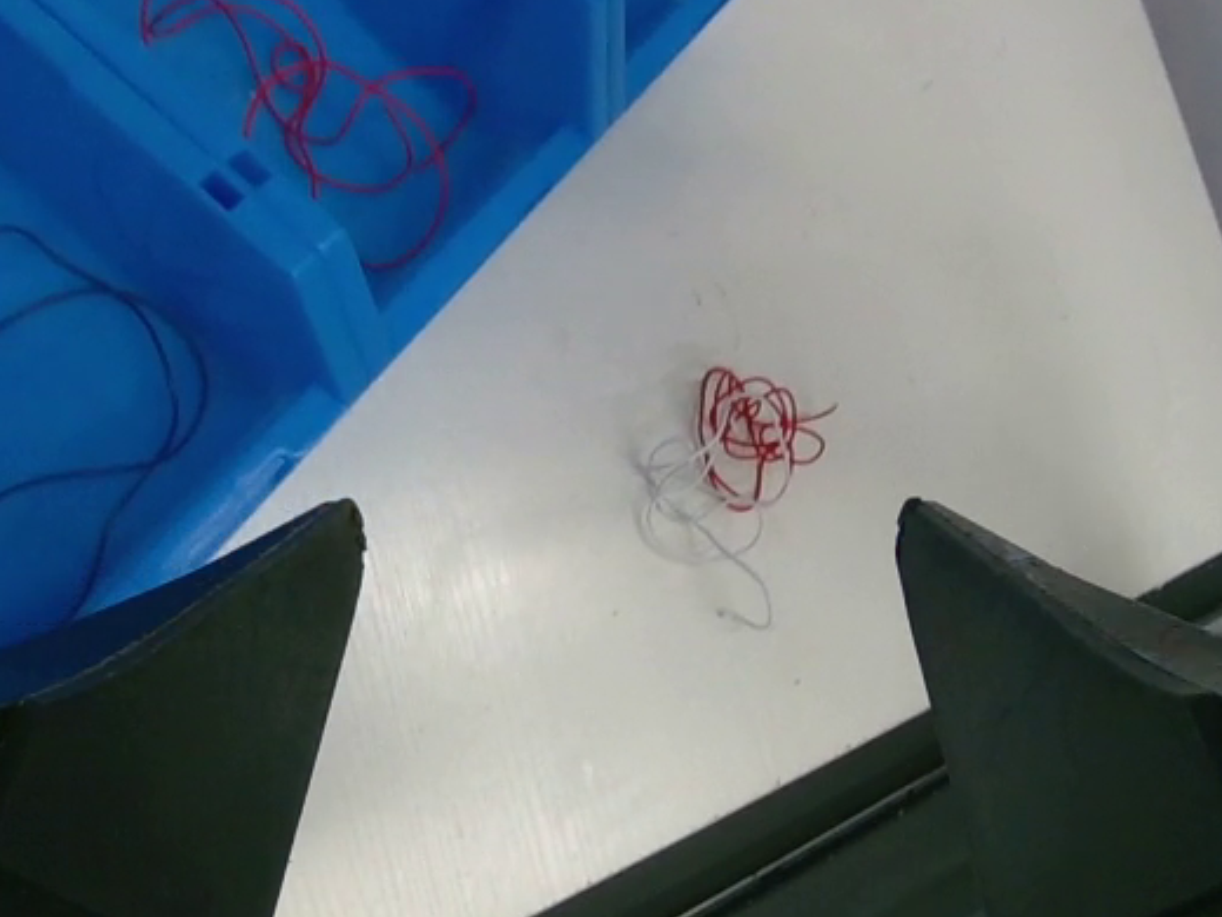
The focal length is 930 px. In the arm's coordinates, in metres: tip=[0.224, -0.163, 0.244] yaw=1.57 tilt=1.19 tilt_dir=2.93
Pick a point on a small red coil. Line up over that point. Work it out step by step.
Small red coil: pixel (294, 76)
Where the gripper would land: (342, 593)
Error right in the picture ≈ -0.038 m
Error up in the picture ≈ 0.210 m
Picture right, in the arm's axes = (cos(yaw), sin(yaw)) = (cos(1.57), sin(1.57)) = (0.001, 1.000)
Picture up, in the arm's axes = (-sin(yaw), cos(yaw)) = (-1.000, 0.001)
Move = error right · picture right + error up · picture up = -0.038 · (0.001, 1.000) + 0.210 · (-1.000, 0.001) = (-0.210, -0.038) m
Goal = tip + move = (0.224, -0.163) + (-0.210, -0.038) = (0.014, -0.201) m
Length of the move = √((-0.210)² + (-0.038)²) = 0.213 m
Lined up before the move (within 0.02 m)? 0.213 ≥ 0.02, so no
